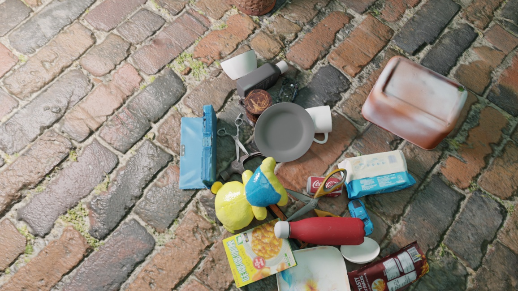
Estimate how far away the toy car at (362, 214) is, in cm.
115.8
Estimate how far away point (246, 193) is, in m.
1.057
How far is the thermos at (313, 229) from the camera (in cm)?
108.5
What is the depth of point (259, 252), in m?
1.079
